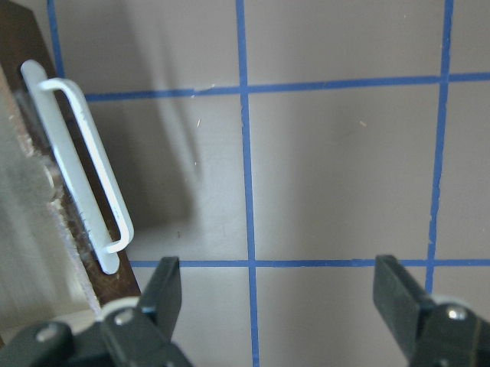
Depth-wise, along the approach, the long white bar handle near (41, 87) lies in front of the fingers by 16.3 cm.
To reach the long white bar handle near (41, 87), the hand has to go left.
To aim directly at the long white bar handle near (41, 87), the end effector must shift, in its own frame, up.
